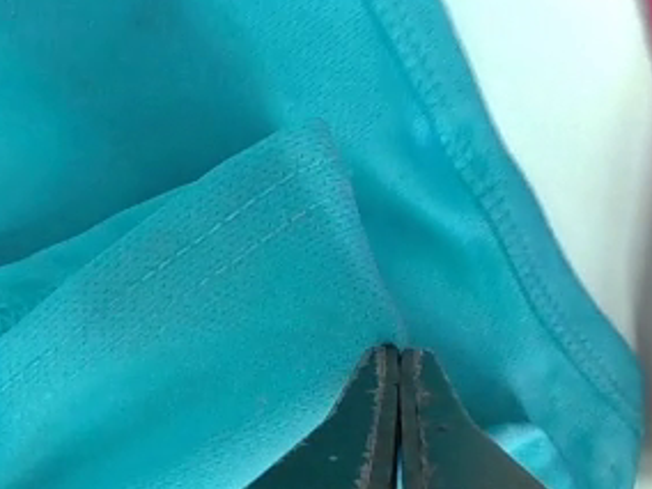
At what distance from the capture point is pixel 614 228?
215 mm

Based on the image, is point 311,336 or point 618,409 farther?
point 618,409

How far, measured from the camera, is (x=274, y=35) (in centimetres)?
18.5

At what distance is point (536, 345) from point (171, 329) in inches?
3.55

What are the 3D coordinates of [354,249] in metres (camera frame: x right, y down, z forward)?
(0.006, 0.001, 0.178)

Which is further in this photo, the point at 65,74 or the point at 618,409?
the point at 618,409

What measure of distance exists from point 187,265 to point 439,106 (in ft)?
0.209

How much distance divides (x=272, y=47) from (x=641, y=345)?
12.4 centimetres

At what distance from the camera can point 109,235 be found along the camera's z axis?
19.0cm

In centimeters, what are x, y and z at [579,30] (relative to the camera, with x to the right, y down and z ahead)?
(5.6, -4.7, 19.4)

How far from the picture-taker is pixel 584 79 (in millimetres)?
199

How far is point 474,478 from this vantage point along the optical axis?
8.8cm

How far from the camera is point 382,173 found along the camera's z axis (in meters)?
0.198

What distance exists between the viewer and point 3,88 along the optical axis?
185 mm

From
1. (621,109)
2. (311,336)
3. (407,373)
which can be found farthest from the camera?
(621,109)

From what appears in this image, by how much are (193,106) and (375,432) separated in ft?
0.343

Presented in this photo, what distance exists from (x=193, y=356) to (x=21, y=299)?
4.0 cm

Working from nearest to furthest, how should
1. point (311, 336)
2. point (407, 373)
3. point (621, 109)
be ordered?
1. point (407, 373)
2. point (311, 336)
3. point (621, 109)

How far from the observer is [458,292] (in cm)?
20.9

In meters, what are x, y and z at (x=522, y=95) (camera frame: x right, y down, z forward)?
(0.044, -0.033, 0.199)

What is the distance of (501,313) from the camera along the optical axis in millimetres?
213

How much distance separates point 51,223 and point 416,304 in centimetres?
8.1

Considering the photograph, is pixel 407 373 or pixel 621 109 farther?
pixel 621 109
